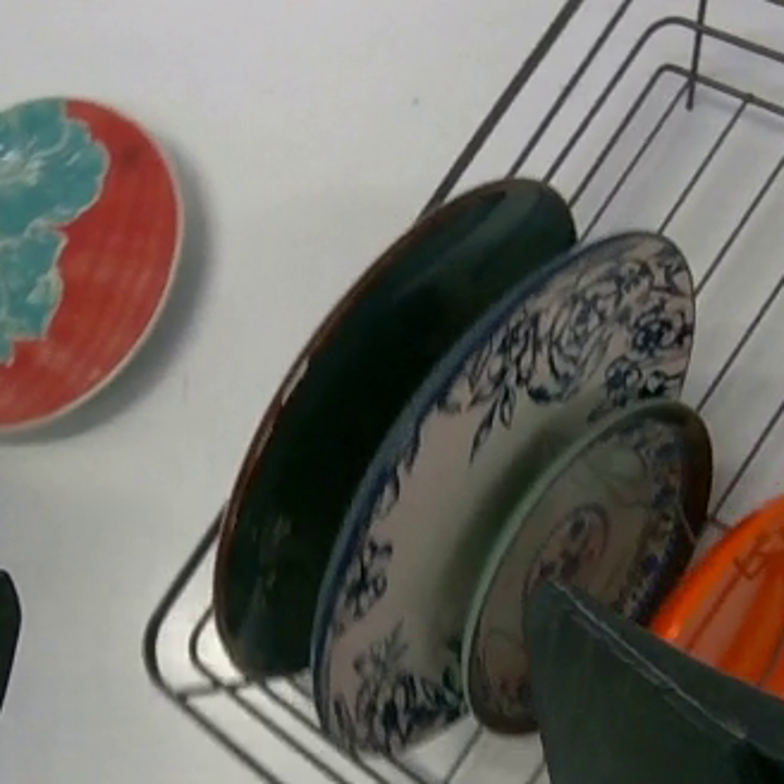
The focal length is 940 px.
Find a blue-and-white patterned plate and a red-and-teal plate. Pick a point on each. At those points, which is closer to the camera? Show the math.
Blue-and-white patterned plate: at (586, 340), depth ~ 34.5 cm
Red-and-teal plate: at (25, 256), depth ~ 57.2 cm
Comparison: 34.5 < 57.2
Closer: blue-and-white patterned plate
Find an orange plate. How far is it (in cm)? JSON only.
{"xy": [751, 605], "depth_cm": 32.2}
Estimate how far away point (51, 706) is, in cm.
50.8
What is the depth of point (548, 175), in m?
0.488
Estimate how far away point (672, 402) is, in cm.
34.9
